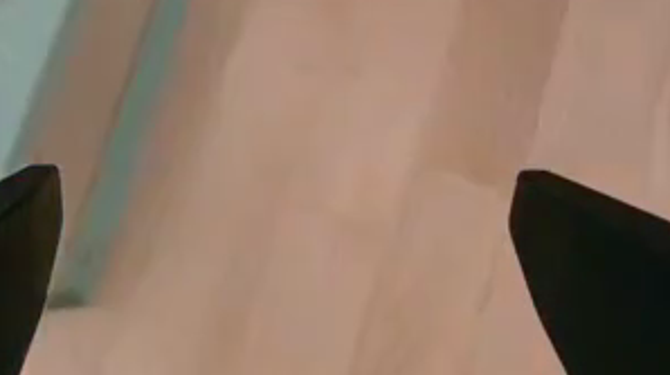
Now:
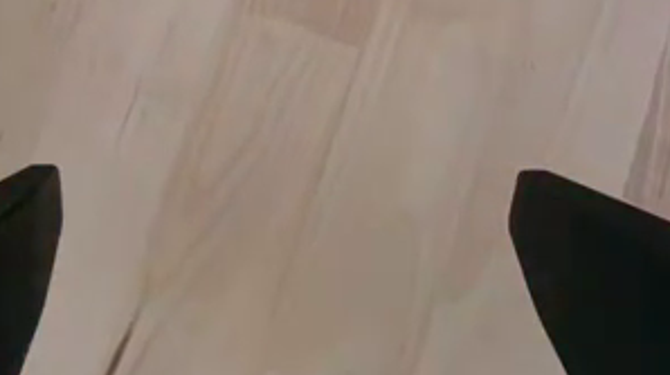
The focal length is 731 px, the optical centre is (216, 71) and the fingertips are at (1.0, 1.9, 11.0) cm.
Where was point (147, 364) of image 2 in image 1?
out of view
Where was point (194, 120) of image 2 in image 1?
[389, 249]
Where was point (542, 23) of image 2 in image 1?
[657, 180]
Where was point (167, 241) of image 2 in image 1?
[368, 347]
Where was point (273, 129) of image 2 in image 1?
[450, 257]
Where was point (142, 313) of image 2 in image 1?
out of view
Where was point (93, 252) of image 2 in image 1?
[310, 356]
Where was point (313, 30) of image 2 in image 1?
[477, 182]
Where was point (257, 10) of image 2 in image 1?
[432, 168]
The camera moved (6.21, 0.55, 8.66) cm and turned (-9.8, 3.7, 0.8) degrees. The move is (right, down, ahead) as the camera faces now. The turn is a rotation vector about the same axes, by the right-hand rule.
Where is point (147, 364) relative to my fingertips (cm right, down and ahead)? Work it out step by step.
Same point in image 1: out of view, so can't triangulate
Depth ≈ 23.3 cm
Right of the camera = (x - centre x) · depth / focal length = (147 - 216) · 23.3 / 731 = -2.2 cm
Down from the camera = (y - centre y) · depth / focal length = (364 - 71) · 23.3 / 731 = 9.3 cm
Offset = (right, down, depth) - fingertips = (-2.2, 9.3, 23.3) - (1.0, 1.9, 11.0) = (-3.2, 7.4, 12.3) cm
Between the fingers? no
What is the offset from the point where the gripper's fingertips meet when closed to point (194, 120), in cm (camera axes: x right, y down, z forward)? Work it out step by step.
Same point in image 1: (389, 249)
Lens distortion: small
With the camera's turn undone = (389, 249) rotated by (9.8, -3.7, -0.8) degrees = (337, 117)
Disparity in x = 337 - 194 = 143 px
Pixels from centre = 337 - 216 = 121 px
Depth = (focal length · move right - pixels from centre · move ahead) / disparity = (731 · 6.21 - 121 · 8.66) / 143 = (4539.51 - 1047.86) / 143 = 3491.65 / 143 = 24.4 cm
Right of the camera = (x - centre x) · depth / focal length = (194 - 216) · 24.4 / 731 = -0.7 cm
Down from the camera = (y - centre y) · depth / focal length = (120 - 71) · 24.4 / 731 = 1.6 cm
Offset = (right, down, depth) - fingertips = (-0.7, 1.6, 24.4) - (1.0, 1.9, 11.0) = (-1.7, -0.3, 13.4) cm
Between the fingers? no
